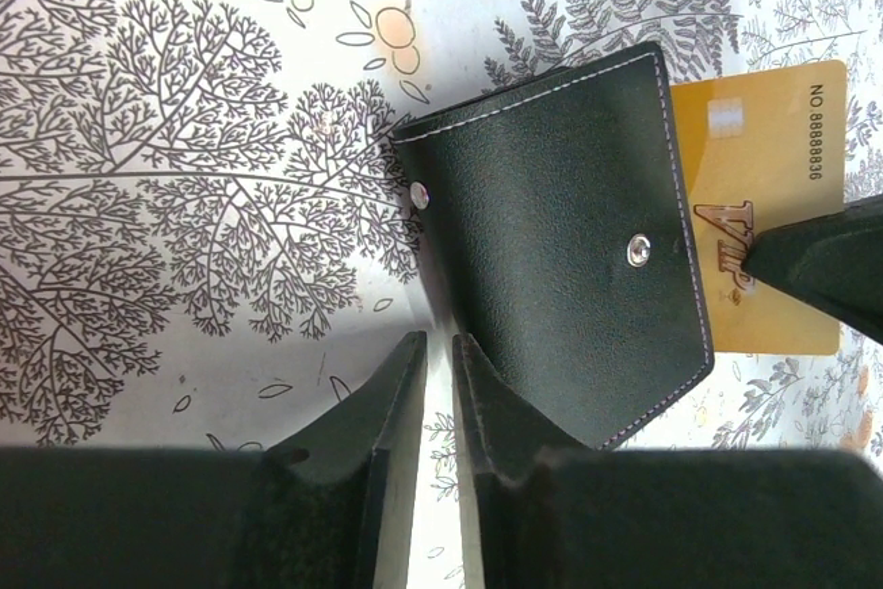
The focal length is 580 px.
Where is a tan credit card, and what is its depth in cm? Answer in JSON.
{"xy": [761, 121], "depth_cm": 15.4}
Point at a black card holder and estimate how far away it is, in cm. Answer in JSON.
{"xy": [542, 165], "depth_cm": 14.0}
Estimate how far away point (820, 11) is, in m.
0.299
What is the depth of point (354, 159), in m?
0.137
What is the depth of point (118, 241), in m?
0.107
